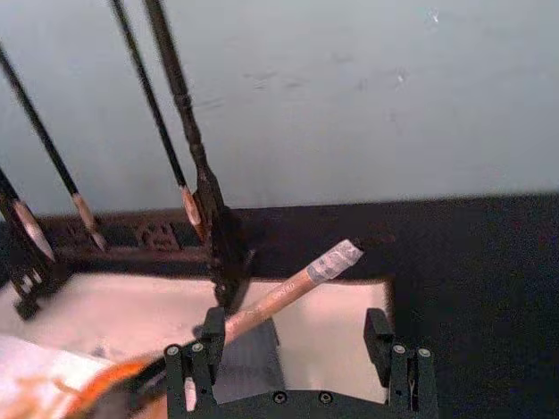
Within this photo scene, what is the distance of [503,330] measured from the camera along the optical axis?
0.275 metres

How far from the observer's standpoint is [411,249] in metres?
0.374

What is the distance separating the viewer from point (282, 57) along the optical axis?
0.399 m

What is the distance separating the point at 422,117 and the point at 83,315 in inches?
17.40

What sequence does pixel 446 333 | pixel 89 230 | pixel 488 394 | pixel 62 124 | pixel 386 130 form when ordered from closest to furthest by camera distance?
pixel 488 394 < pixel 446 333 < pixel 89 230 < pixel 386 130 < pixel 62 124

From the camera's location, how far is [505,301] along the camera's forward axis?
296 millimetres

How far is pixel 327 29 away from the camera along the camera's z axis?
0.373 meters

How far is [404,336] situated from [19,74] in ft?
1.961

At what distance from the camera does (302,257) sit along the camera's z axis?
39.8cm

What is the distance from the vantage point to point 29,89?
1.662 ft

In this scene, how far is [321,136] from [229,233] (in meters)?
0.185

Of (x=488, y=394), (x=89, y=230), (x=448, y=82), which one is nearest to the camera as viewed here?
(x=488, y=394)

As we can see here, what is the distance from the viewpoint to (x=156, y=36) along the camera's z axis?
9.53 inches

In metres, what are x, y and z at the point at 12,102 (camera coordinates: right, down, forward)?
(-0.403, -0.162, 0.526)

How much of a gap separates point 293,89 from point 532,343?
336 mm

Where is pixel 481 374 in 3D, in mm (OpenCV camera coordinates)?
(145, 118, 250)

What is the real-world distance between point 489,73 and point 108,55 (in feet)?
1.480

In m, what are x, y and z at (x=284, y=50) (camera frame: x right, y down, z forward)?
(0.006, -0.180, 0.395)

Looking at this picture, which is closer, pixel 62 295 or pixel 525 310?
pixel 525 310

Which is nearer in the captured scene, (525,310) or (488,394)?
(488,394)

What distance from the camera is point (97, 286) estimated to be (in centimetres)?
42.7

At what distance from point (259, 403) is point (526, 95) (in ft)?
1.351

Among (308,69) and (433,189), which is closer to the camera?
(308,69)
